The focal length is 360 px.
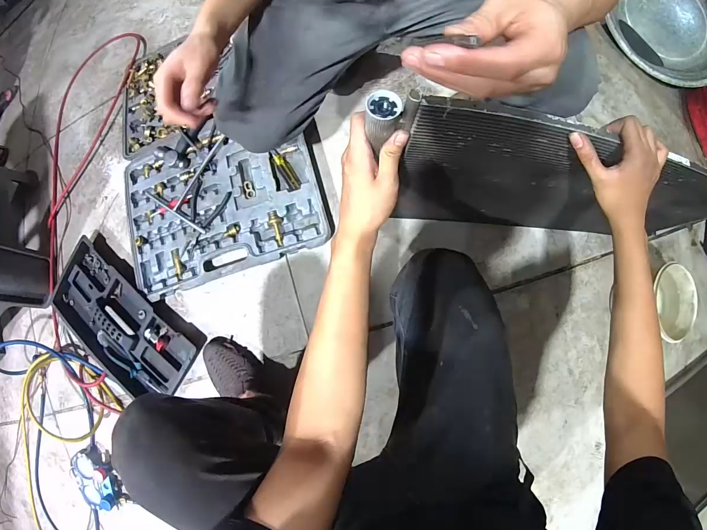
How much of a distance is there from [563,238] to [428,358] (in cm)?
52.7

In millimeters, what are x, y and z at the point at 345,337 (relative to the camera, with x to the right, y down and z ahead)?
(-9, 73, 362)

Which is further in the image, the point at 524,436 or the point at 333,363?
the point at 524,436

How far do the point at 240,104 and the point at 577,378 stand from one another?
2.910 feet

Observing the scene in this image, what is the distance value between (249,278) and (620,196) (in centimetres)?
67.3

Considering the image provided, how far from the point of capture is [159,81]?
0.322m

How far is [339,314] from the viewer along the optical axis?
0.367 meters

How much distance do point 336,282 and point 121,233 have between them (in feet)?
2.250

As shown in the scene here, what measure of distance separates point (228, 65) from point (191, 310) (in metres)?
0.510

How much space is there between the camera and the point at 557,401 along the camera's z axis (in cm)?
70.7

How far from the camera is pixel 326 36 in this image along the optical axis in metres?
0.440

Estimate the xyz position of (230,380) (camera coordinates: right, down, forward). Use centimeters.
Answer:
(-24.3, 22.1, 65.3)

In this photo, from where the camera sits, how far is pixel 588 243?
753mm

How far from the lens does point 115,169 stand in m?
0.786

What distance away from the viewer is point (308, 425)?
330 millimetres

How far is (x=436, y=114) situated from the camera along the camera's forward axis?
32.0 centimetres

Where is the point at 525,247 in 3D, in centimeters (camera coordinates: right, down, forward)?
(38.3, -4.4, 74.5)

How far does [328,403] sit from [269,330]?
41.5 centimetres

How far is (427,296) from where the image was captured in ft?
1.628

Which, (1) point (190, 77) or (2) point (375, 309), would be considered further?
(2) point (375, 309)
